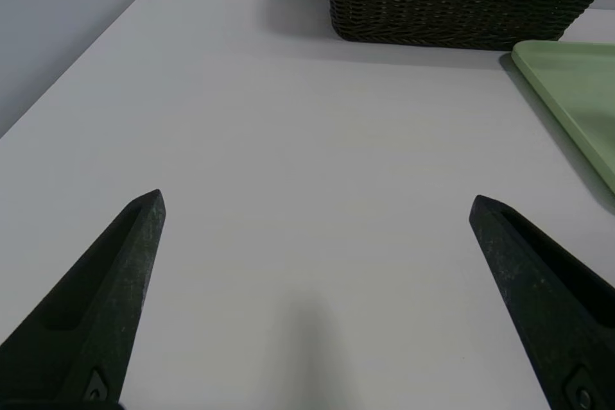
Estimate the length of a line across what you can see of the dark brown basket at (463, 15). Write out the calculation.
Physical span: about 23.9 cm
Opposite edges: (332, 16), (577, 16)
Span in the image = 577 - 332 = 245 px
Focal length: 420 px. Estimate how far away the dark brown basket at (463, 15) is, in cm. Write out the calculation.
Distance = focal length * physical span / span in the image = 420 * 23.9 / 245 = 41.0 cm
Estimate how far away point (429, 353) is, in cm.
19.0
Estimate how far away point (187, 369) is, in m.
0.181
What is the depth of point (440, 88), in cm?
37.3
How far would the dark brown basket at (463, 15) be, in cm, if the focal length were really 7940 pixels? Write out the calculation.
Distance = focal length * physical span / span in the image = 7940 * 23.9 / 245 = 774.6 cm
